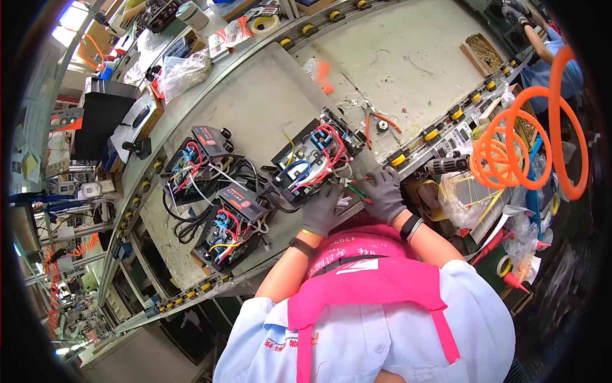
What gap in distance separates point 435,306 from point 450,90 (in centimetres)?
72.3

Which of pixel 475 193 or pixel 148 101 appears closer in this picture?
pixel 475 193

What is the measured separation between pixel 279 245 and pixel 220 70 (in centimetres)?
64.4

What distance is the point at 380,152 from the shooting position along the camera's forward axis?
0.577m

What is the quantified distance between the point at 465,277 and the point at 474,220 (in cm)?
27.3

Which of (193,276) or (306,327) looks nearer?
(306,327)

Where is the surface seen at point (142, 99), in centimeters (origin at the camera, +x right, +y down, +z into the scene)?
(-75.6, -40.3, 58.7)

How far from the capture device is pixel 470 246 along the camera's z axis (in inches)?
18.47

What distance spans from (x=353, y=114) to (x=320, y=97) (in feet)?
0.395

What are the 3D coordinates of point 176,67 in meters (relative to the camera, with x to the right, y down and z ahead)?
(-0.493, -0.449, 0.507)

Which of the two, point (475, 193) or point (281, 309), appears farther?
point (475, 193)

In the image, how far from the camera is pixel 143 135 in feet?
1.977

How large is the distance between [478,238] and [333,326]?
604 mm

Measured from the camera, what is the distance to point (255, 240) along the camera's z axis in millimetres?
545

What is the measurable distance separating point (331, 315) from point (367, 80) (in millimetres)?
652

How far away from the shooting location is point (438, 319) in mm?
157

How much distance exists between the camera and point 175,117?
2.012 feet

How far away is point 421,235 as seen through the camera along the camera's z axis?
366 millimetres

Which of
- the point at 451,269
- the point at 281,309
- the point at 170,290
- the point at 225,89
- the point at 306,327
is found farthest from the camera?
the point at 170,290

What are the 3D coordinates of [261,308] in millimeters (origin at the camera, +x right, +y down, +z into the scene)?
(-77, 205, 278)

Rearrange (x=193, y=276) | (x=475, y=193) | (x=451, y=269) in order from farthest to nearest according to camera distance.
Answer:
(x=193, y=276) → (x=475, y=193) → (x=451, y=269)

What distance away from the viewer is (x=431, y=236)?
0.353m

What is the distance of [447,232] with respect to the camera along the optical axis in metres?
0.821
